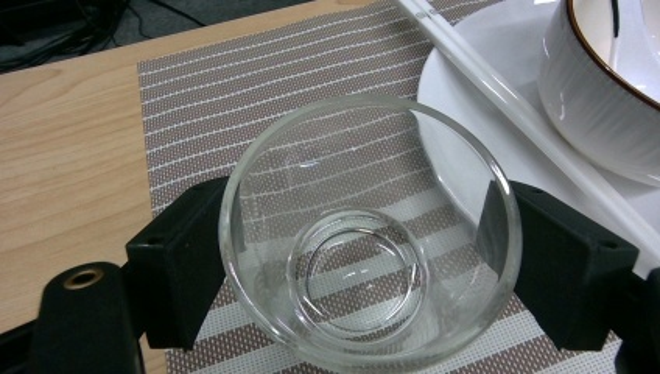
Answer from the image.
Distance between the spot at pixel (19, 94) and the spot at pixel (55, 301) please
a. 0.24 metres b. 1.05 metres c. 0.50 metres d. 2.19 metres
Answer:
a.
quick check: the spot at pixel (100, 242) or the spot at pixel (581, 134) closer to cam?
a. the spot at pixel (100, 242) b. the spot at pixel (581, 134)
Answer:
b.
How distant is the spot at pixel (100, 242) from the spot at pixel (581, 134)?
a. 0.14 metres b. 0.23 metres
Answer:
b.
